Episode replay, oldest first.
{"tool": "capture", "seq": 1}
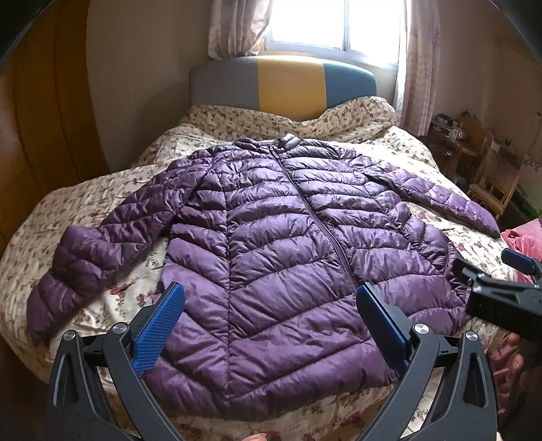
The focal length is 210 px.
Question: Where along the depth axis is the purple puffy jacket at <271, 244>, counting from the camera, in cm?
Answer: 26.9 cm

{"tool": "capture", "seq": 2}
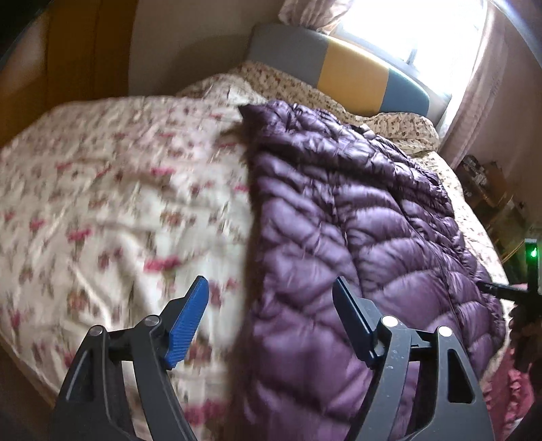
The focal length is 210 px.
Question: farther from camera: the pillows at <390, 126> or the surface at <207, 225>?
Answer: the pillows at <390, 126>

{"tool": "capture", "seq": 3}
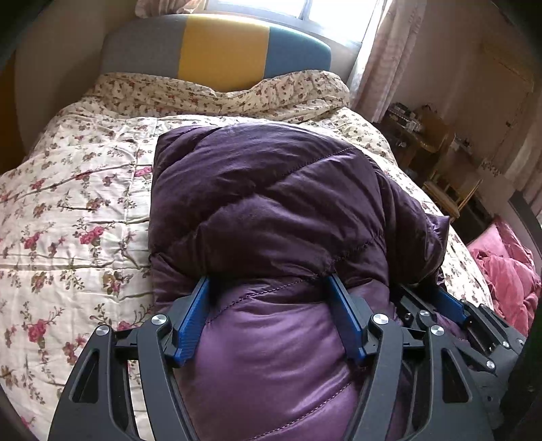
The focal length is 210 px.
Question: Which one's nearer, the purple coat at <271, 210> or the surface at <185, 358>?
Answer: the surface at <185, 358>

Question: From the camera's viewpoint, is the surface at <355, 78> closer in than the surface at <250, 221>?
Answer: no

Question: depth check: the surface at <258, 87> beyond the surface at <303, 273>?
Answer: yes

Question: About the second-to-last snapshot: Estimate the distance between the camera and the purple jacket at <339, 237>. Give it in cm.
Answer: 19.1 cm

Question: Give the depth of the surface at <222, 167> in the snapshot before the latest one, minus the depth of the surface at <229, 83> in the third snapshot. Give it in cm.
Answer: -48.6 cm

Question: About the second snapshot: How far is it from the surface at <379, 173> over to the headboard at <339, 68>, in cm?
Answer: 89.1 cm

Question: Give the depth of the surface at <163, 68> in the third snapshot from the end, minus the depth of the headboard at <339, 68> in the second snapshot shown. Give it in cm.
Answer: 18.8 cm

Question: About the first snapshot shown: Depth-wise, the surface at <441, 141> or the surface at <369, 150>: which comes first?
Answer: the surface at <369, 150>

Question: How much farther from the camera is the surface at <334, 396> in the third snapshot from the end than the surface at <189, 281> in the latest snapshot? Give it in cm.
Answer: 3.4 cm

